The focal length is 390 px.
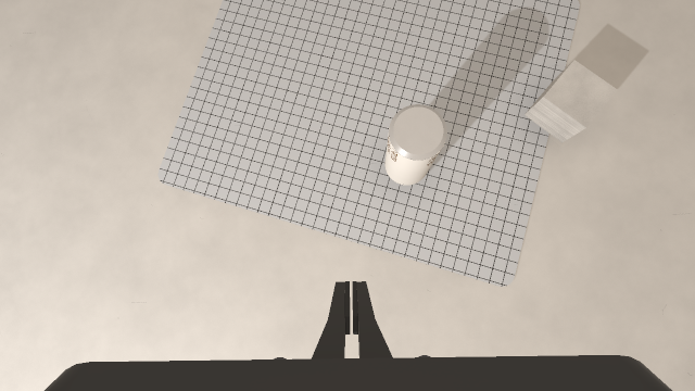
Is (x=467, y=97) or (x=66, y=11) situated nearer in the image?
(x=467, y=97)

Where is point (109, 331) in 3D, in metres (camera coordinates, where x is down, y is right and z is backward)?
(0.167, -0.292, -0.482)

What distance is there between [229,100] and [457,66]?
29.9cm

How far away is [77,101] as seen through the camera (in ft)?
1.752

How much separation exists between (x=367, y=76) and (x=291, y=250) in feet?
0.795

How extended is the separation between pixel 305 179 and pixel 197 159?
0.145 meters

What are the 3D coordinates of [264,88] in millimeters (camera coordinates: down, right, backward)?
(-141, -109, -516)

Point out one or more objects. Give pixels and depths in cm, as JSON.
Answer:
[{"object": "can", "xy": [414, 142], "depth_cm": 35.4}, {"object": "block", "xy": [570, 102], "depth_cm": 42.9}]

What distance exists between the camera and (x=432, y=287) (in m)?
0.465

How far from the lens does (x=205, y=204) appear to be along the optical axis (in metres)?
0.499

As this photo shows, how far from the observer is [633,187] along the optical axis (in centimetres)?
46.7

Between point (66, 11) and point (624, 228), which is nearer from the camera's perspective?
point (624, 228)

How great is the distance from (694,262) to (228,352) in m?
0.551

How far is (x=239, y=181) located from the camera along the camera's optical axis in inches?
19.64

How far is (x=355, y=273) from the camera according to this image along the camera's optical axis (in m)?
0.473

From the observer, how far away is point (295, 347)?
1.524 feet

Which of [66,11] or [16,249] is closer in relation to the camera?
[16,249]

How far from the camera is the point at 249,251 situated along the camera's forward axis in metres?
0.486
